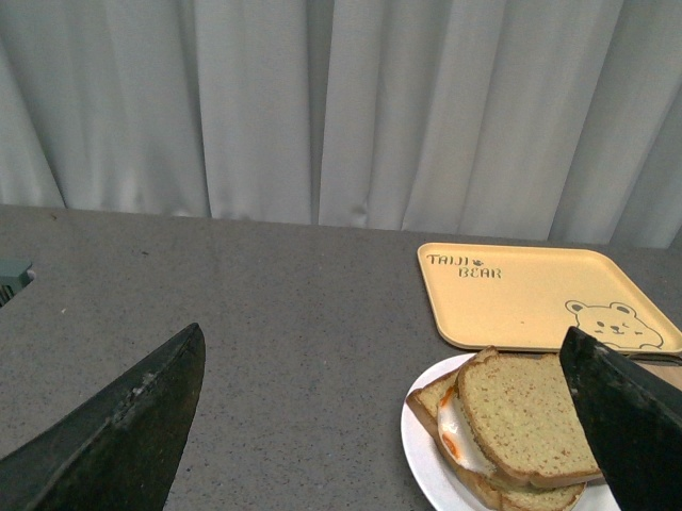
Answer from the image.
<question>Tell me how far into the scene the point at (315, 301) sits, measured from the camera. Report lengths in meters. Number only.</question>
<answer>0.560</answer>
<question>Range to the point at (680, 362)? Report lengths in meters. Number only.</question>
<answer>0.502</answer>
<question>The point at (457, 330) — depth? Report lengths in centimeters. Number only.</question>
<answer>52.4</answer>
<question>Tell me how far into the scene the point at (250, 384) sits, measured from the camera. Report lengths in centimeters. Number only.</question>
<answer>43.7</answer>
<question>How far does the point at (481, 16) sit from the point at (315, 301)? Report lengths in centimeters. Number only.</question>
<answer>42.4</answer>
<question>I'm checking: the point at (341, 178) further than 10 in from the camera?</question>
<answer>Yes.</answer>
